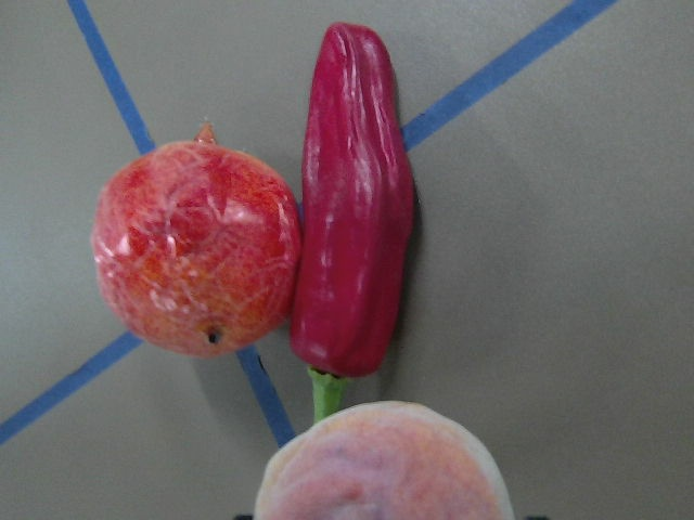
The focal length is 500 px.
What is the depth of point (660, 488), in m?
0.163
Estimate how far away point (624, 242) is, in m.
0.172
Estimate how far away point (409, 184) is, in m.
0.184
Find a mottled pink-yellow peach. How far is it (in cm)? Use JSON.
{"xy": [388, 459], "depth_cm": 13.9}
